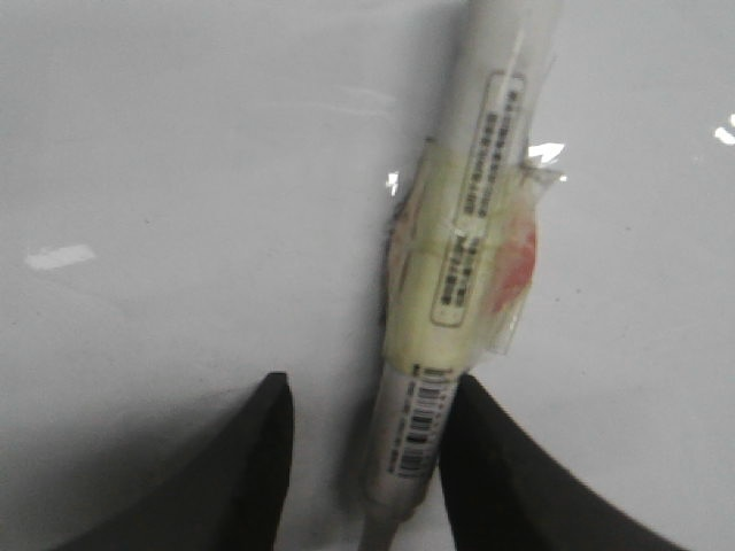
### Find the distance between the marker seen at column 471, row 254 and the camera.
approx. 3.8in

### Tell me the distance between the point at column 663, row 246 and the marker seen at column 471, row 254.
approx. 2.2in

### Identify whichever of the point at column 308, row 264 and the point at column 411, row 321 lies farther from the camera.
the point at column 308, row 264

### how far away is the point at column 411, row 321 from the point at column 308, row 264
approx. 1.2in

